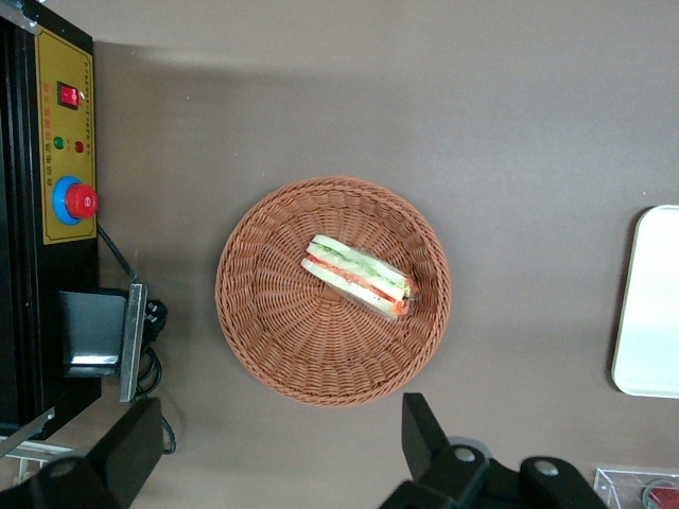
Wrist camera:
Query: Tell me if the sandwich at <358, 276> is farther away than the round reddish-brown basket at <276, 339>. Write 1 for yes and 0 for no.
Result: 0
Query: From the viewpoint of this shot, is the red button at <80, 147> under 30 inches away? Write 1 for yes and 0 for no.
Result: 1
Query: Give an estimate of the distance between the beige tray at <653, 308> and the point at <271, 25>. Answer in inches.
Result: 25.0
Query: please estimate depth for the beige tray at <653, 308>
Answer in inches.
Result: 22.2
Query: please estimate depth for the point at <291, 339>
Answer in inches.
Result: 22.3
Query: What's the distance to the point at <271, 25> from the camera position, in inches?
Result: 20.6
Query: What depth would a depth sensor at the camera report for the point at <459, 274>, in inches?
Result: 22.2
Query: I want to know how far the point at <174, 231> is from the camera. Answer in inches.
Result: 22.1
